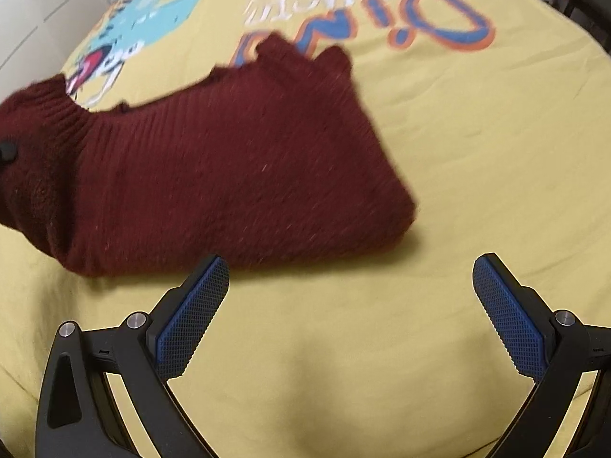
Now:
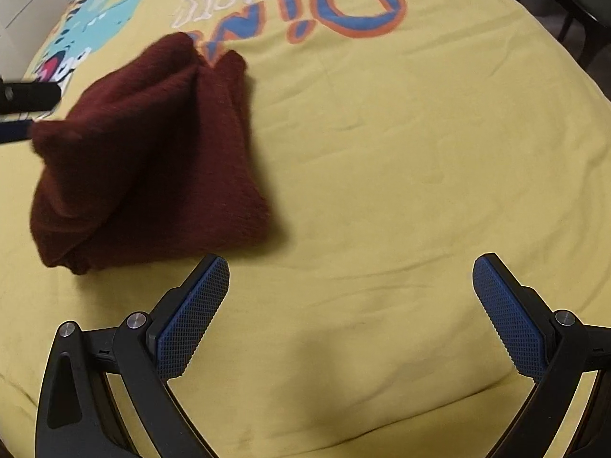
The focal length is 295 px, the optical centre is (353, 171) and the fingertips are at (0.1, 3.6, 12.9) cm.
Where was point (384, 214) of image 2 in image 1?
[514, 219]
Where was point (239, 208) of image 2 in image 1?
[386, 207]
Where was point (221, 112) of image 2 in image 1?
[347, 104]
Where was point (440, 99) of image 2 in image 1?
[543, 113]
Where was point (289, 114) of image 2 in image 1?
[408, 117]
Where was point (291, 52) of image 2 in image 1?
[394, 57]
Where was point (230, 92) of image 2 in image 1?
[348, 84]
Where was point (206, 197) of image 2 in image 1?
[333, 195]
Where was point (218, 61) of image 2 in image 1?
[318, 55]
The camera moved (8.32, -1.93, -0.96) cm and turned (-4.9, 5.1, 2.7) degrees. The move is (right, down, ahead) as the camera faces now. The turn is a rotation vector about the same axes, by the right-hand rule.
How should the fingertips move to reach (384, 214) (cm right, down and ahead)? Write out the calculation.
Same point in image 1: (514, 219)
Lens distortion: too large to triangulate
Depth by eye ≈ 22.1 cm
Right of the camera = (x - centre x) * depth / focal length = (384 - 353) * 22.1 / 295 = 2.3 cm
Down from the camera = (y - centre y) * depth / focal length = (214 - 171) * 22.1 / 295 = 3.2 cm
Offset = (right, down, depth) - fingertips = (2.3, 3.2, 22.1) - (0.1, 3.6, 12.9) = (2.2, -0.4, 9.2) cm
If I closed now, would that point be between the fingertips? no
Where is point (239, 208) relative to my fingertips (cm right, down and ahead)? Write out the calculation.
Same point in image 1: (386, 207)
Lens distortion: small
Without the rotation = (386, 207) rotated by (4.9, -5.1, -2.7) degrees = (361, 180)
Parallax in x = 361 - 239 = 122 px
Pixels from centre = 361 - 353 = 8 px
Depth = (focal length * move right - pixels from centre * move ahead) / parallax = (295 * 8.32 - 8 * (-0.96)) / 122 = (2454.4 - (-7.68)) / 122 = 2462.08 / 122 = 20.2 cm
Right of the camera ≈ -8.3 cm
Down from the camera ≈ 2.7 cm
Offset = (right, down, depth) - fingertips = (-8.3, 2.7, 20.2) - (0.1, 3.6, 12.9) = (-8.4, -0.9, 7.3) cm
If I closed now, would that point be between the fingertips? no
